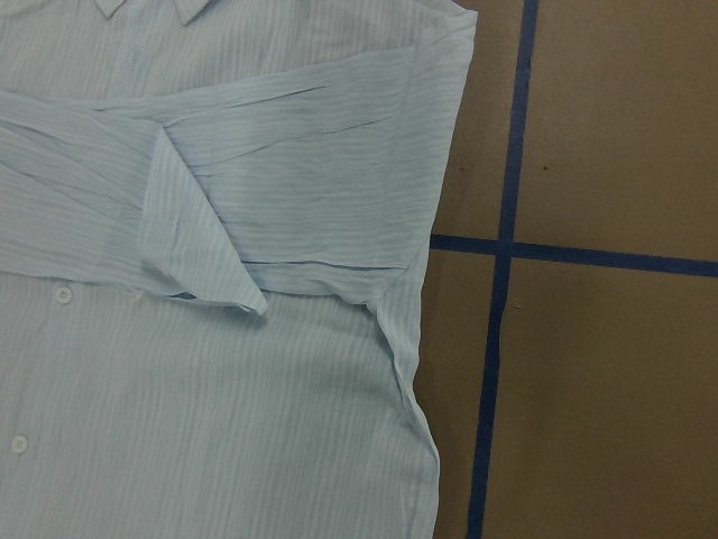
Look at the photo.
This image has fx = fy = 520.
> Find the depth of the spot at column 22, row 376. Report lengths in inches. No need to be exact.
roughly 15in
> How far into the scene is the spot at column 513, row 53, counting from the camera (inches)? No need to be exact.
roughly 14in
> Which is farther from the spot the photo was taken from, the spot at column 403, row 392 or the spot at column 58, row 182?
the spot at column 58, row 182
> What's the z-distance of the spot at column 10, row 170 from the camera (inches)? No need to be exact.
roughly 16in
> Compute the depth of the spot at column 657, row 409 in camera coordinates. Report lengths in inches. No need to be exact.
roughly 13in
